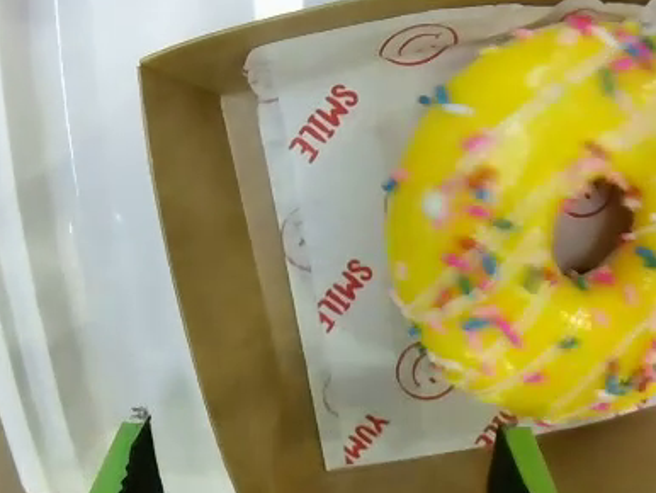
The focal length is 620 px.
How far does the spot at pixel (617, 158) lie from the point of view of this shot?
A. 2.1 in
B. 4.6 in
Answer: B.
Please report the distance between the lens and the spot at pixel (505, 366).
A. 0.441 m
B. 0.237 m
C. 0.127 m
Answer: C.
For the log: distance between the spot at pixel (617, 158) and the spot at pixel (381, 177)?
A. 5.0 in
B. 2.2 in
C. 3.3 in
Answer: B.
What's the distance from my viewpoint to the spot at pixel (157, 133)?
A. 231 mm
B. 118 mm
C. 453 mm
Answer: B.
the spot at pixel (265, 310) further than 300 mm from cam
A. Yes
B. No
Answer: B.
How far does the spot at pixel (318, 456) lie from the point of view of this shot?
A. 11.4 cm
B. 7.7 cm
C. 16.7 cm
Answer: C.
